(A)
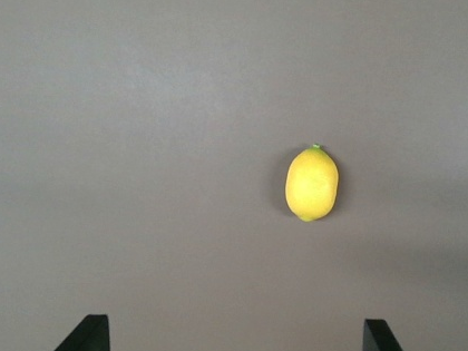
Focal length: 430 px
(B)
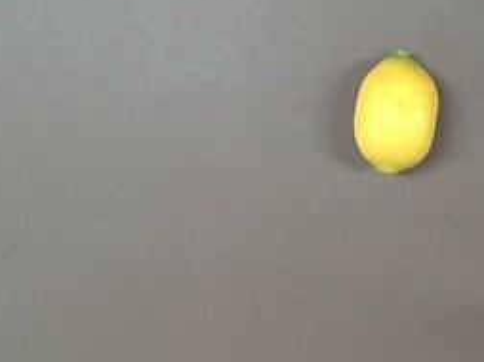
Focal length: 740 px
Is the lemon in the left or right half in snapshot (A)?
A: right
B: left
A

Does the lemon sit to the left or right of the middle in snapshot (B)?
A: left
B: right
B

